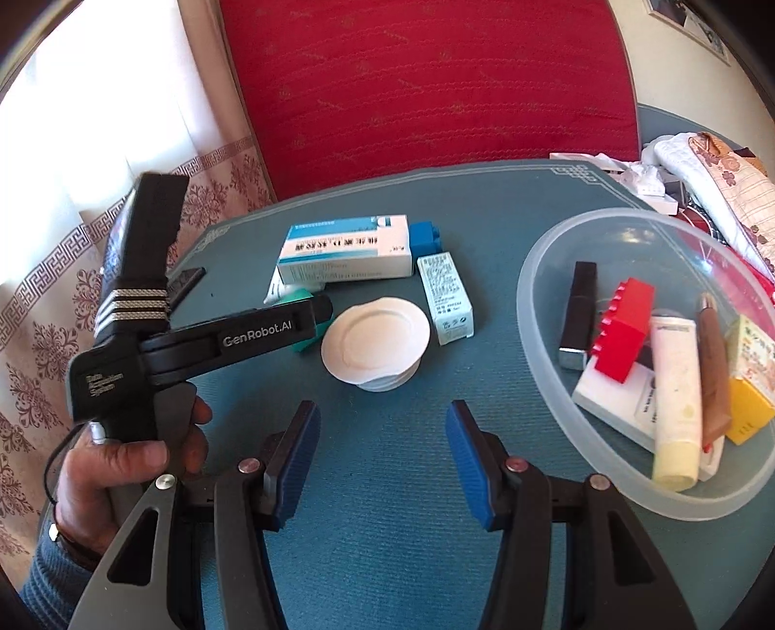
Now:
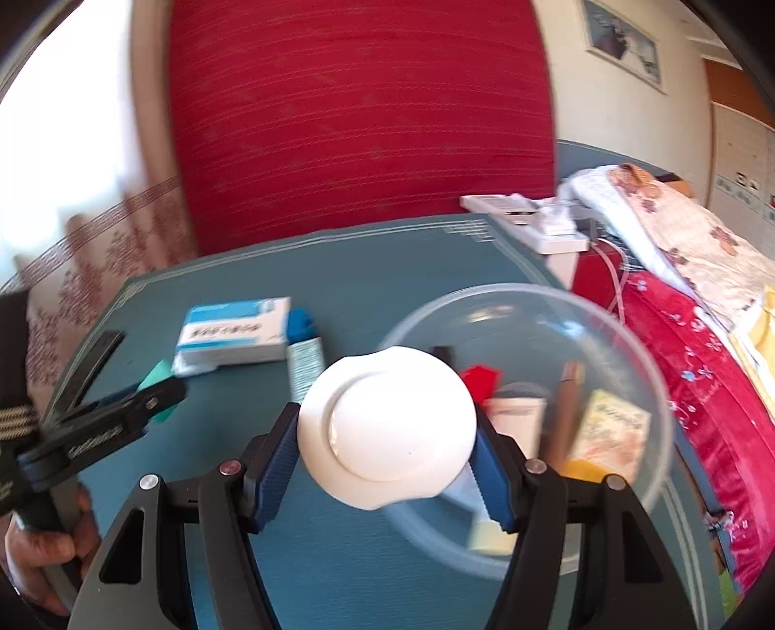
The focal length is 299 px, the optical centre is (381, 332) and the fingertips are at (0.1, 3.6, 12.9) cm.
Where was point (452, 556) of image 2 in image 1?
[636, 487]
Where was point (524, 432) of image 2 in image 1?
[688, 346]
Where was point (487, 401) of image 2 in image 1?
[648, 314]
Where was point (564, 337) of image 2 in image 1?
[694, 272]
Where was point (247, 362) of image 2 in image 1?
[361, 278]
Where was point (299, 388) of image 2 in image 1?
[439, 299]
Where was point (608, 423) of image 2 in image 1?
[754, 347]
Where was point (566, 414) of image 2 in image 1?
[716, 336]
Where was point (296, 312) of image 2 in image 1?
[419, 225]
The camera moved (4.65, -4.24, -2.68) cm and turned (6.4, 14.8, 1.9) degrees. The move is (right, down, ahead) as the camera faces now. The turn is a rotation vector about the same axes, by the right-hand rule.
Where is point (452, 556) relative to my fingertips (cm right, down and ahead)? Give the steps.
In image 1: (636, 487)
Lens distortion: too large to triangulate
Depth by eye ≈ 11.1 cm
Right of the camera ≈ 3.4 cm
Down from the camera ≈ 10.8 cm
From the fingertips = (right, down, depth) - fingertips = (3.4, 10.8, 11.1) - (0.1, 3.6, 12.9) = (3.3, 7.2, -1.8) cm
Between the fingers? no
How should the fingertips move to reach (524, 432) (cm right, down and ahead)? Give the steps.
In image 1: (688, 346)
Lens distortion: too large to triangulate
Depth by eye ≈ 15.0 cm
Right of the camera ≈ 8.2 cm
Down from the camera ≈ 5.7 cm
From the fingertips = (right, down, depth) - fingertips = (8.2, 5.7, 15.0) - (0.1, 3.6, 12.9) = (8.1, 2.1, 2.1) cm
Between the fingers? no
